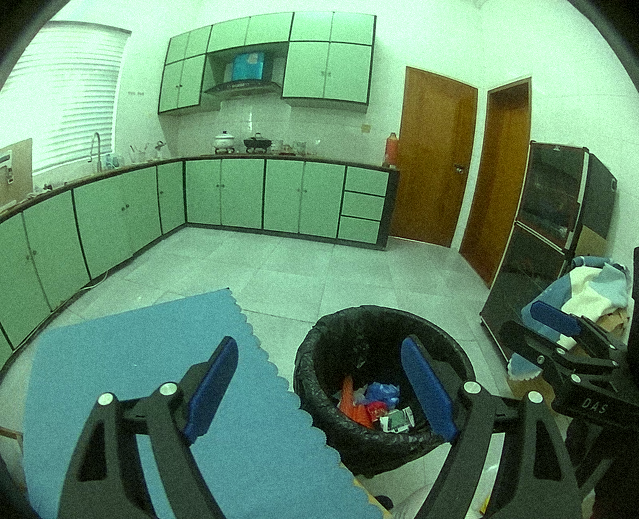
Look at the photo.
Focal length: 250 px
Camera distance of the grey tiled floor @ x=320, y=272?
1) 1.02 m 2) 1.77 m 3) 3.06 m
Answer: 2) 1.77 m
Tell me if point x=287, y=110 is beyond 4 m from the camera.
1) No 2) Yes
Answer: 1) No
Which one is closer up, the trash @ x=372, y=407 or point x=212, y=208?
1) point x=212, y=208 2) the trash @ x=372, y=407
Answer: 2) the trash @ x=372, y=407
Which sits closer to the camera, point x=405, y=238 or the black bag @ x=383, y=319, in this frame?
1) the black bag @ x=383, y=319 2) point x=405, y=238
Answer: 1) the black bag @ x=383, y=319
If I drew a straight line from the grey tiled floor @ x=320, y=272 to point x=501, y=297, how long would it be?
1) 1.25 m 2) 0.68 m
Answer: 1) 1.25 m
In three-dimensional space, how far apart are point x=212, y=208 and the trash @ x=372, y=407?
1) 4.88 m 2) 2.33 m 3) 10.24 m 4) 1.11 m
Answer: 2) 2.33 m
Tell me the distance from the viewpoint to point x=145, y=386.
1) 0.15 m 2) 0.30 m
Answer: 2) 0.30 m
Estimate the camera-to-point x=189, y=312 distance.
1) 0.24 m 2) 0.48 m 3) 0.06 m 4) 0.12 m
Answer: 2) 0.48 m
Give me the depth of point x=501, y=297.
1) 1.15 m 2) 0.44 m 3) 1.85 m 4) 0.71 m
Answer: 1) 1.15 m
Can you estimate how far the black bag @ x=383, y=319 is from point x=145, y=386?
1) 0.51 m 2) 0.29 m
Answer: 1) 0.51 m
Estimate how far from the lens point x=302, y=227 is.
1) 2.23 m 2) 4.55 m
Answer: 1) 2.23 m
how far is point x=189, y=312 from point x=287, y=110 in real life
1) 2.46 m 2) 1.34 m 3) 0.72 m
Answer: 1) 2.46 m
